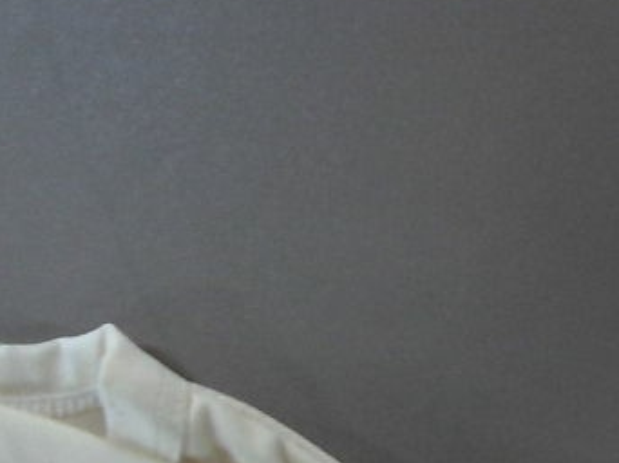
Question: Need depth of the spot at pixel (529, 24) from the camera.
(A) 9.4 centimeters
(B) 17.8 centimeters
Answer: B

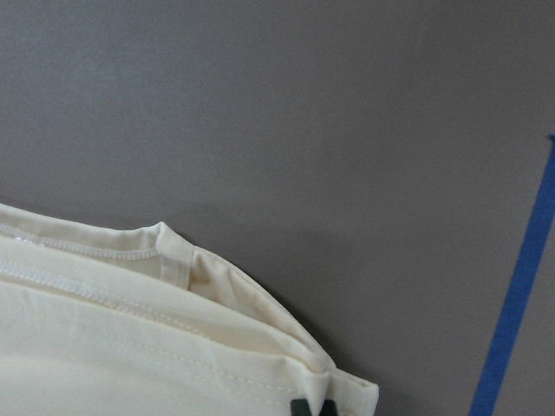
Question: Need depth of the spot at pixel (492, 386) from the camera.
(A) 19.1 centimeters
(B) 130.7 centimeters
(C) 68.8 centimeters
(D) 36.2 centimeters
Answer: A

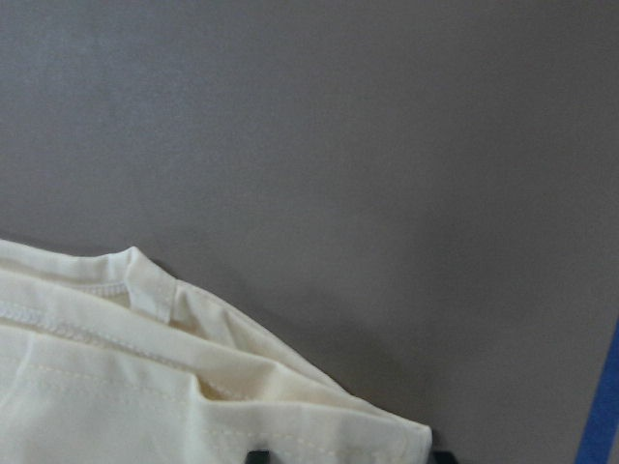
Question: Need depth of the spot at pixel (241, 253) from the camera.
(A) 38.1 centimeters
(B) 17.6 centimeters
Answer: B

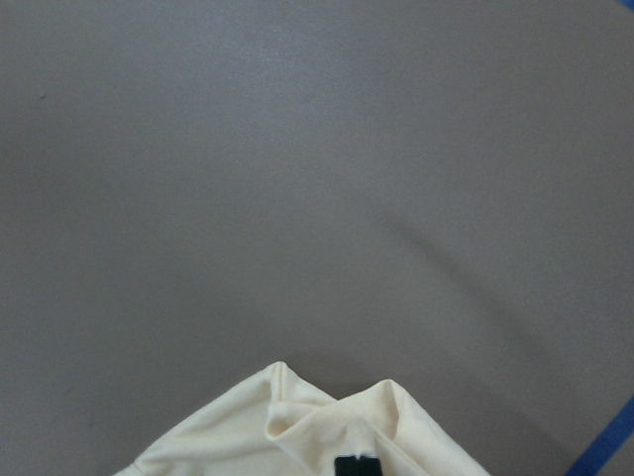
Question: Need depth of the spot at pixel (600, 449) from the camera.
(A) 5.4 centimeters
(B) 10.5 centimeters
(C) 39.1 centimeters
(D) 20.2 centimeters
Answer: D

